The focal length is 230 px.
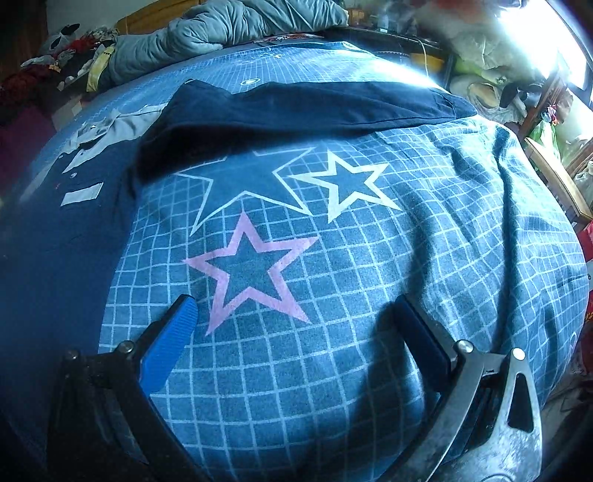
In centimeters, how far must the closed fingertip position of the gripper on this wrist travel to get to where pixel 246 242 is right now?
4.7

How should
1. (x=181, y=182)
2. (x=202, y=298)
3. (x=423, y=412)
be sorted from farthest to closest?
(x=181, y=182)
(x=202, y=298)
(x=423, y=412)

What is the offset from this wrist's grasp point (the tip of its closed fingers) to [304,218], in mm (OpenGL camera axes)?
(2, 49, -16)

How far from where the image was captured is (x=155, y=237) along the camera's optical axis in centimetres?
13.8

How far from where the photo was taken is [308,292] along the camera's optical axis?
11.6cm

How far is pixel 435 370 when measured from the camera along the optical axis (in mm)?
65

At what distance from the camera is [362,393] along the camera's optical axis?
84 mm

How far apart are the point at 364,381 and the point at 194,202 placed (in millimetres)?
159

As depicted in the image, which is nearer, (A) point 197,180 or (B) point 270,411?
(B) point 270,411

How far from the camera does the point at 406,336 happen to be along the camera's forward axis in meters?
0.093

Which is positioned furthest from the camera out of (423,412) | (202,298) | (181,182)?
(181,182)

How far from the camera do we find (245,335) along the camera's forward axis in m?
0.102

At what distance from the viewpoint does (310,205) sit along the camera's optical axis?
0.151 m

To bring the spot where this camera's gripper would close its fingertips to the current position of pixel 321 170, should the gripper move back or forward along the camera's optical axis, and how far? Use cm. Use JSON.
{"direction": "forward", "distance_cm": 4.5}

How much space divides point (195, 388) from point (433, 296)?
0.135 metres

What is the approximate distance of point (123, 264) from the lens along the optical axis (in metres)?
0.126

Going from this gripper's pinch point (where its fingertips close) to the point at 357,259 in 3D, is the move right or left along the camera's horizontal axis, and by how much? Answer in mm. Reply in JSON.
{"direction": "right", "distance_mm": 32}

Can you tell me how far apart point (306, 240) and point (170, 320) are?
0.087m

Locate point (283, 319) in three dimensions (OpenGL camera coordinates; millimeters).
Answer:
(-7, -40, -107)

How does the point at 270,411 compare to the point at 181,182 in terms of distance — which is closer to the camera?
the point at 270,411

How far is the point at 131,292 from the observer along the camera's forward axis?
11.3cm

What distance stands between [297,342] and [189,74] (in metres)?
0.814

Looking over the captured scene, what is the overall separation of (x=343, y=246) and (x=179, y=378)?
4.64 inches

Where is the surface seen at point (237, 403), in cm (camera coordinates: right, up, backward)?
(-2.8, -7.7, -8.2)

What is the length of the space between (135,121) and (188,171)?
0.872 feet

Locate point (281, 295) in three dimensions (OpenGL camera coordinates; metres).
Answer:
(-0.009, -0.030, -0.115)

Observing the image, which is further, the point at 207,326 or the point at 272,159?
the point at 272,159
